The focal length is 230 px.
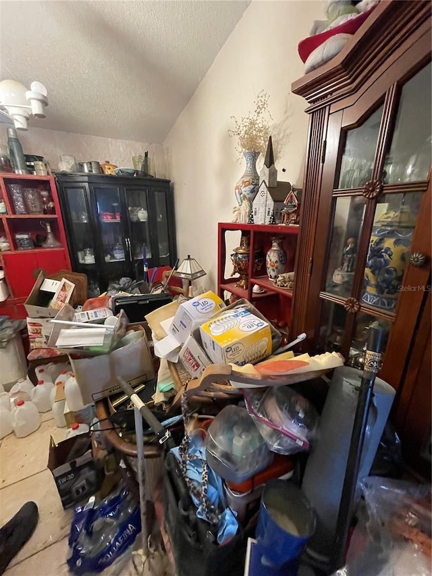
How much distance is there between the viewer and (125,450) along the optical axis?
2.49ft

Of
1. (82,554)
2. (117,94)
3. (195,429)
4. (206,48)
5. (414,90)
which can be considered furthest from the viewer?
(117,94)

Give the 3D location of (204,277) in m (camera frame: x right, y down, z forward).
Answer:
(-0.10, -0.09, 1.97)

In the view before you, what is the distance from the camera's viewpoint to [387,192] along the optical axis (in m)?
0.49

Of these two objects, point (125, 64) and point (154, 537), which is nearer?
point (154, 537)

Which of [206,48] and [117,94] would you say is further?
[117,94]

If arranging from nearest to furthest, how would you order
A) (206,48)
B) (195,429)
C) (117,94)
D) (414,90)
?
(414,90) < (195,429) < (206,48) < (117,94)

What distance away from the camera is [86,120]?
192cm

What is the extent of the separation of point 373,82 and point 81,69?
1.79m

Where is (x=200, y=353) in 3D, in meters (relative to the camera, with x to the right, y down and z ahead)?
(-0.05, 0.21, 0.73)

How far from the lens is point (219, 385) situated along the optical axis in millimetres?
608

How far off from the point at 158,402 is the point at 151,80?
201cm

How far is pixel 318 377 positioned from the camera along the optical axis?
656mm

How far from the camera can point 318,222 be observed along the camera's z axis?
0.62 m

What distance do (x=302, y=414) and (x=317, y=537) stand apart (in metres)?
0.26

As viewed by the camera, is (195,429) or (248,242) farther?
(248,242)

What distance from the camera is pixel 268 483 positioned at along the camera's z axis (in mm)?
537

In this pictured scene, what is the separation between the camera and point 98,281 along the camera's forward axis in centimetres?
220

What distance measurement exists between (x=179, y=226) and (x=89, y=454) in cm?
190

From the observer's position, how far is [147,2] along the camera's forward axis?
3.59 ft

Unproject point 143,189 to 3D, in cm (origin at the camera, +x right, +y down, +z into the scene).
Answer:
(-70, -94, 218)

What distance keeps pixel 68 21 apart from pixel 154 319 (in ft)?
5.24

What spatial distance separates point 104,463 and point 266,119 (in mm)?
1858
